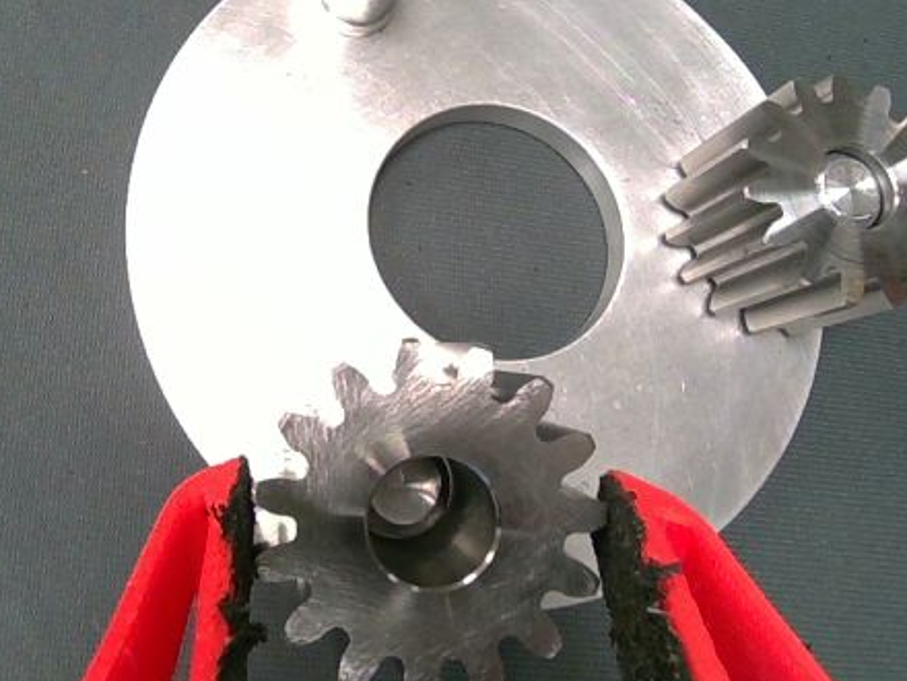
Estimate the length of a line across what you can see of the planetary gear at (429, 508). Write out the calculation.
Real size ≈ 3.8 cm
Edge pixels: (421, 340), (439, 678)
Apparent size = √((439 - 421)² + (678 - 340)²) = 338 px
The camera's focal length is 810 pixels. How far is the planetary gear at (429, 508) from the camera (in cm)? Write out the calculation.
Depth = focal length · real size / apparent size = 810 · 3.8 / 338 = 9.1 cm
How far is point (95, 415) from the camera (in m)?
0.138
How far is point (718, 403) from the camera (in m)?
0.149
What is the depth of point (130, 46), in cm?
15.3
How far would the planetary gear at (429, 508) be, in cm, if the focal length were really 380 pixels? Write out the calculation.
Depth = focal length · real size / apparent size = 380 · 3.8 / 338 = 4.3 cm
